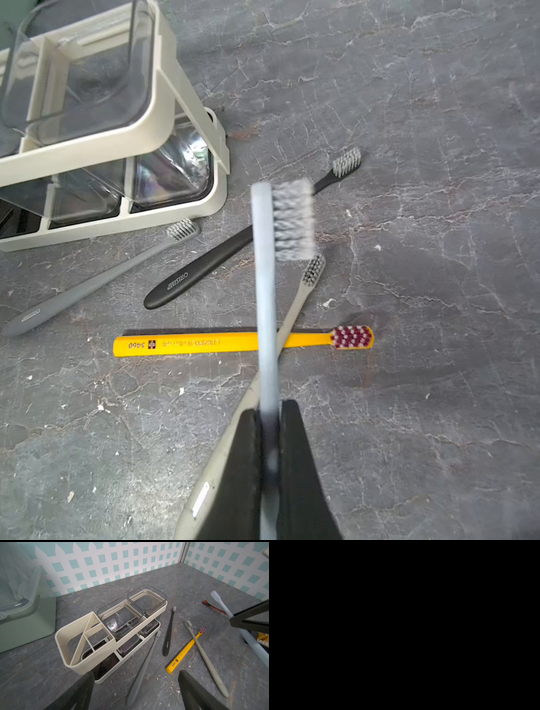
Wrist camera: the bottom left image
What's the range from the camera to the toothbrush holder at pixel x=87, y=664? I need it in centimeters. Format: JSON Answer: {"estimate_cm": 13}
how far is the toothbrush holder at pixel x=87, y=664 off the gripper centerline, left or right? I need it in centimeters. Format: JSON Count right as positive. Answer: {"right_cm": -7}
